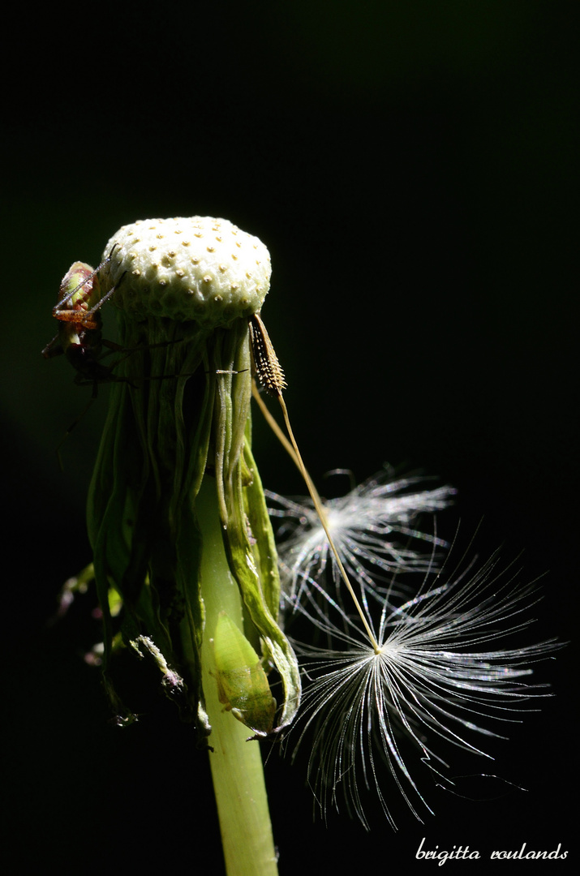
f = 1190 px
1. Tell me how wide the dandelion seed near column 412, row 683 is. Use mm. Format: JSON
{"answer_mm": 14}
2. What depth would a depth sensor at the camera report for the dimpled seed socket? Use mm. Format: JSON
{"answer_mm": 50}
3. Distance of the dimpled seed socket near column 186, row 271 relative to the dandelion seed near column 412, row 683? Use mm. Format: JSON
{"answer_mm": 23}
